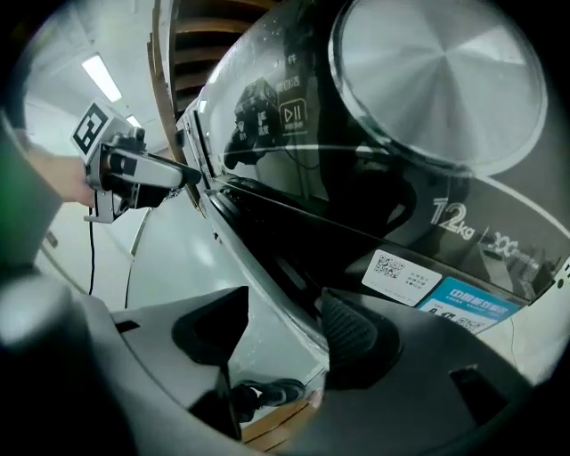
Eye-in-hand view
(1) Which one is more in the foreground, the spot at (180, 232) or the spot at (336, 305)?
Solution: the spot at (336, 305)
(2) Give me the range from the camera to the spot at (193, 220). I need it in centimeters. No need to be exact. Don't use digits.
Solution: one hundred sixty-five centimetres
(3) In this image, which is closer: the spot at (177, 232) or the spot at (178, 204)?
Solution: the spot at (177, 232)
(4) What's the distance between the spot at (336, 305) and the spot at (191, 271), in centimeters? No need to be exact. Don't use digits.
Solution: one hundred thirty centimetres
